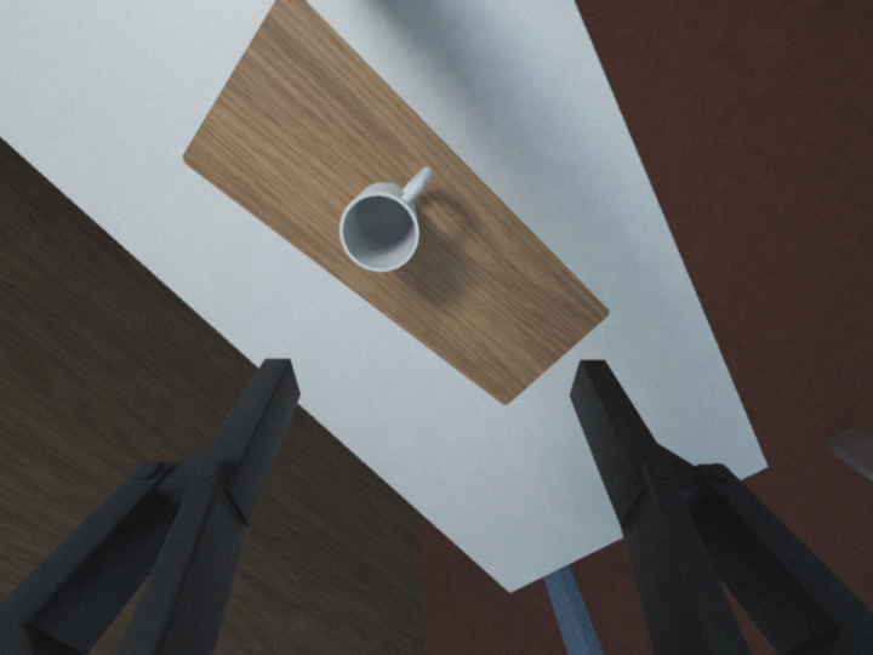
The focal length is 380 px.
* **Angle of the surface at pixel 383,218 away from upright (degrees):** 90 degrees
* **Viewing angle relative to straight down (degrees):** 25 degrees
